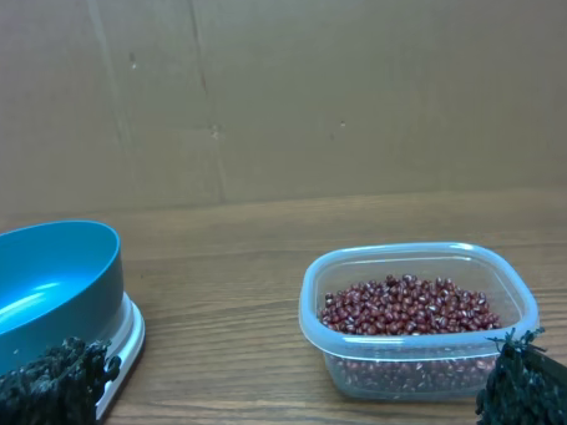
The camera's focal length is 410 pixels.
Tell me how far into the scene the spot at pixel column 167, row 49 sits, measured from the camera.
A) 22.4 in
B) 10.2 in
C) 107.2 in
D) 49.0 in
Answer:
A
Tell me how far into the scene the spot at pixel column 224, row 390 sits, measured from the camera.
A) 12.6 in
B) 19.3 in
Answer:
A
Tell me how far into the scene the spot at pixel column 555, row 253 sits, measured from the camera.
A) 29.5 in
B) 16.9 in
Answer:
B
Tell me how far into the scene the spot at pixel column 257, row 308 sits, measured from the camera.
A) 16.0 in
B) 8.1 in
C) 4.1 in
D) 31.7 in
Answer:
A
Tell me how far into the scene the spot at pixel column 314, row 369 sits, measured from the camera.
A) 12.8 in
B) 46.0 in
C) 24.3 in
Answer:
A
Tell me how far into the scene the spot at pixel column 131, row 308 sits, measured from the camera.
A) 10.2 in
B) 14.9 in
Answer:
B
